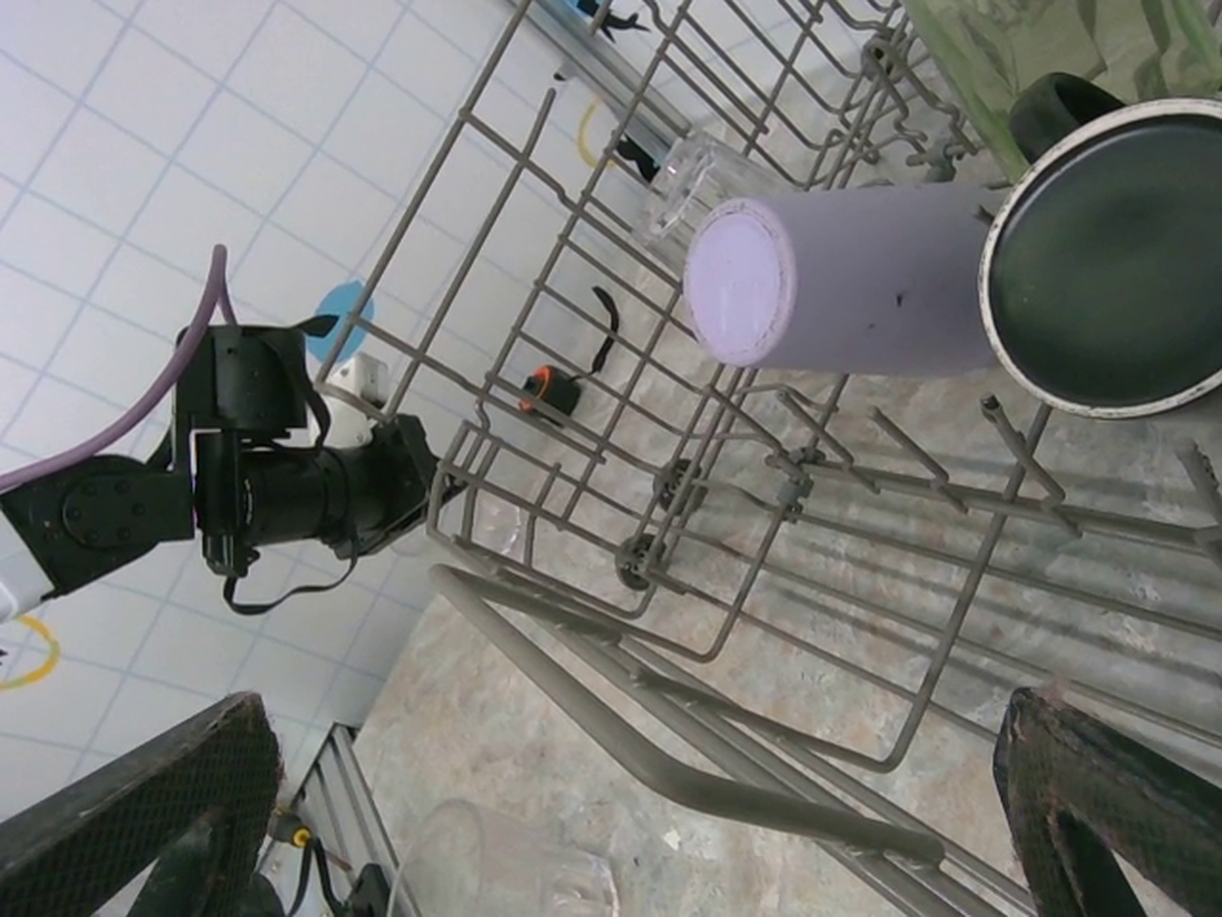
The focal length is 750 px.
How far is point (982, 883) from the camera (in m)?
0.257
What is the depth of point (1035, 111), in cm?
22.6
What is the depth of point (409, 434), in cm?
49.8
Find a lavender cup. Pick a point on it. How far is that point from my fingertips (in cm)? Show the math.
Where the fingertips would meet: pixel (634, 732), depth ≈ 9.5 cm
Lavender cup: pixel (841, 277), depth ≈ 25.8 cm
Forward = object depth − fingertip depth = 25.8 − 9.5 = 16.3 cm
Right of the fingertips ≈ 7.5 cm
Down from the fingertips ≈ -9.8 cm
Straight-line distance = √(forward² + right² + down²) = √(16.3² + 7.5² + (-9.8)²) = 20.4 cm
